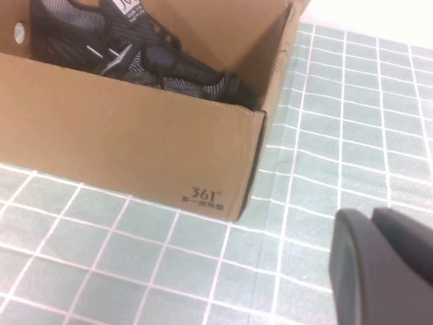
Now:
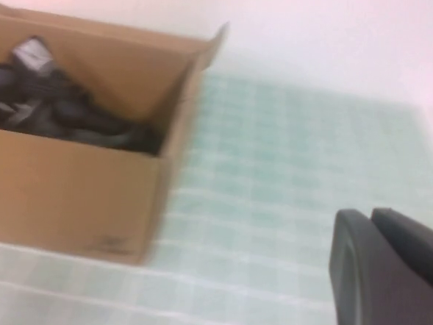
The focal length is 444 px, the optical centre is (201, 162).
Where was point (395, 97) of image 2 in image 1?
out of view
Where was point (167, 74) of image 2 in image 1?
[262, 19]
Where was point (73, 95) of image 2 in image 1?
[163, 41]
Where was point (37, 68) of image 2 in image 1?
[125, 12]
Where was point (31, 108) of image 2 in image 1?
[122, 54]
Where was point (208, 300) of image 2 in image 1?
[304, 261]
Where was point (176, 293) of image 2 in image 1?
[270, 251]
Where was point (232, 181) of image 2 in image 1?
[325, 139]
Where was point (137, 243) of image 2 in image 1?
[231, 197]
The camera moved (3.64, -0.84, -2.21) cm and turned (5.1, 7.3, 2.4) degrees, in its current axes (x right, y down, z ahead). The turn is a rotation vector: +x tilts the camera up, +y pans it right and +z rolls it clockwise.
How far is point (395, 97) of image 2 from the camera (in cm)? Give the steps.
Same point in image 1: out of view, so can't triangulate
Depth: about 74.9 cm
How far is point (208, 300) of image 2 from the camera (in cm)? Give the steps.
Same point in image 1: (304, 261)
Lens distortion: small
With the camera's turn undone = (304, 261) rotated by (-5.1, -7.3, -2.4) degrees = (252, 298)
Disparity in x = 252 - 208 = 44 px
Pixels from centre = 252 - 201 = 51 px
Depth = (focal length * move right - pixels from centre * move ahead) / disparity = (444 * 3.64 - 51 * (-2.21)) / 44 = (1616.16 - (-112.71)) / 44 = 1728.87 / 44 = 39.3 cm
